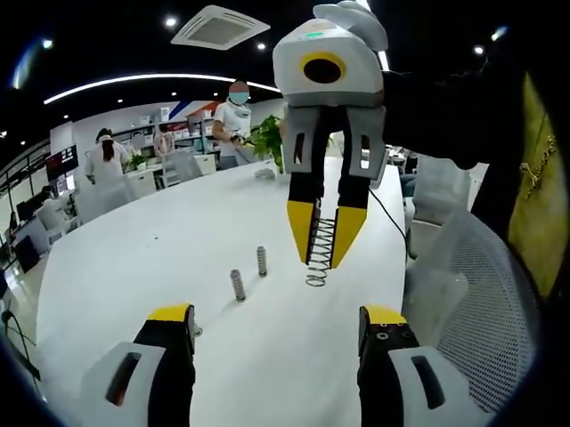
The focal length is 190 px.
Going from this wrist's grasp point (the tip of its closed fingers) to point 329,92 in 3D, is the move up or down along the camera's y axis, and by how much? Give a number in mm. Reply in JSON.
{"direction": "up", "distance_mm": 149}

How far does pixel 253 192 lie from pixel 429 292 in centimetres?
71.7

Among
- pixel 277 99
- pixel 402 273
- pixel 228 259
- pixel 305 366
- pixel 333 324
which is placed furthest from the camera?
pixel 277 99

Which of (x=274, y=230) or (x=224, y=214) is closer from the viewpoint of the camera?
(x=274, y=230)

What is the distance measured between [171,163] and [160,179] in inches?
14.05

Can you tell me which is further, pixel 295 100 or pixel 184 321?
pixel 295 100

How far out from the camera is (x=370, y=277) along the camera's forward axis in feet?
1.017

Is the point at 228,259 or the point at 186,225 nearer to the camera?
the point at 228,259

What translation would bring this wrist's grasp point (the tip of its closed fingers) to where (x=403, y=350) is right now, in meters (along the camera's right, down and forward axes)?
(0.050, -0.003, -0.061)

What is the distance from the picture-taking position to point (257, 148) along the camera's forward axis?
84.9 cm

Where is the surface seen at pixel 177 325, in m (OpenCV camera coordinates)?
(-0.054, 0.054, 0.077)

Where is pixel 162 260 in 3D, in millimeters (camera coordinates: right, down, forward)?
(-272, 89, 368)

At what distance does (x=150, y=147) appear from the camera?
3.363m

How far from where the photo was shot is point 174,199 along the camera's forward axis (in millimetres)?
782

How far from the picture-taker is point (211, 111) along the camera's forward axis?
478.5cm

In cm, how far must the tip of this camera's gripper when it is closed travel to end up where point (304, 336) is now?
14.0

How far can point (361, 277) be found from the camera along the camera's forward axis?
1.020 feet

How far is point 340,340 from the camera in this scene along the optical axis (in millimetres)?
205

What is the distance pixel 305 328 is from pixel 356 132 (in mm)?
239

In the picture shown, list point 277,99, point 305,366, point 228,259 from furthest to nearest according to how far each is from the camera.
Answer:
point 277,99, point 228,259, point 305,366

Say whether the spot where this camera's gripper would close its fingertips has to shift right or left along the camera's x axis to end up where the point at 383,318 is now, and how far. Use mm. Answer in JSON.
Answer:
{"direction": "right", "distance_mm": 55}

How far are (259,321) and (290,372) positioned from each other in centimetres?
9.0

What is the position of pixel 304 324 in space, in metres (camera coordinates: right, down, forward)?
(0.033, 0.143, 0.235)

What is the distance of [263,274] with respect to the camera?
333mm

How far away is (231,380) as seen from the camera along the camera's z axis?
0.157 metres

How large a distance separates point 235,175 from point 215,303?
993 millimetres

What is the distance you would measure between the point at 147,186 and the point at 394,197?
9.526 feet
